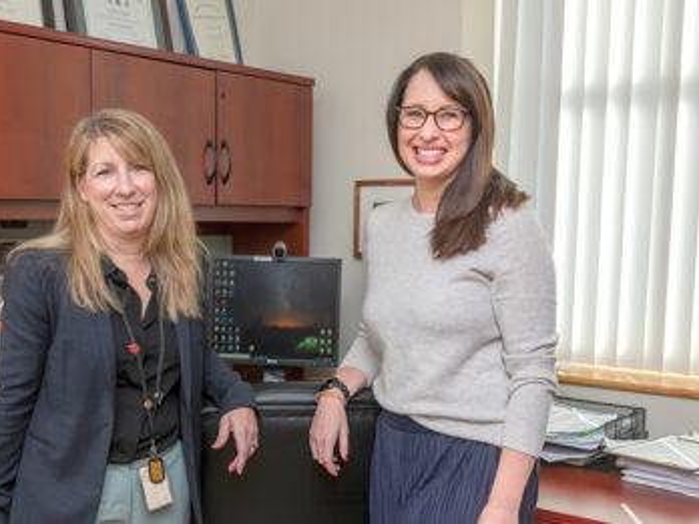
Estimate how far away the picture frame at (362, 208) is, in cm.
262.1
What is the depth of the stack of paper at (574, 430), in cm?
178.5
